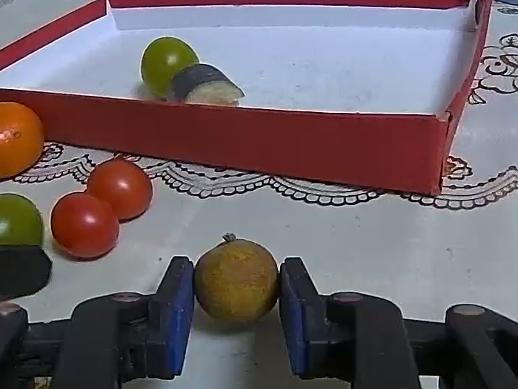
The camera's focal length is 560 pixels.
### The red tomatoes at column 101, row 205: which way does the orange at column 3, row 139 have to move to get there, right or left?
Right

### Going by the picture alone, is the tray at column 279, row 142 up or down from the brown fruit at column 236, row 280? One word.
Up

### Given that the red tomatoes at column 101, row 205 won't move, must the brown fruit at column 236, row 280 go left or right to reach it?
Left

### Thinking about the brown fruit at column 236, row 280, would the orange at column 3, row 139 need to go farther away from the camera or closer to the camera to end up in the same spot?
Closer

### Relative to the photo, should the orange at column 3, row 139 be pushed down or up so it arrives at the red tomatoes at column 101, row 205?
Down

### Is the width of the brown fruit at column 236, row 280 larger than 39 mm?
No

### In image coordinates, must the green tomato at column 3, row 221 move up or down to reach the orange at column 3, row 139?
Up

### The orange at column 3, row 139 is where the tray at column 279, row 142 has to end up. Which way does it move, left or right?
Left

